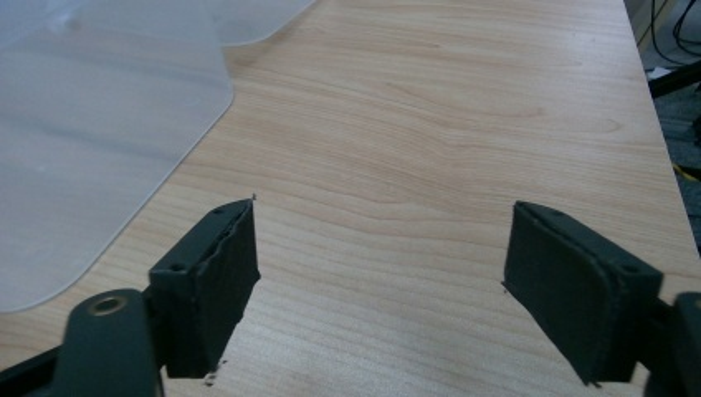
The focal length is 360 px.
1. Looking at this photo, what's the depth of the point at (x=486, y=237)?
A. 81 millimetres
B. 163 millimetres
B
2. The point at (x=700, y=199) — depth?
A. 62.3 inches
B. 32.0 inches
B
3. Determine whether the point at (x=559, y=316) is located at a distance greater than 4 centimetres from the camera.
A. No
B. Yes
B
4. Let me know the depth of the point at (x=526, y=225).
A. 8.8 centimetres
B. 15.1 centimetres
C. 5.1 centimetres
A
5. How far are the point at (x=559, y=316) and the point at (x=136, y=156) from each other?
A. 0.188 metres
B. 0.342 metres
A
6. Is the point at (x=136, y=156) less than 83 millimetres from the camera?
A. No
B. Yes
A
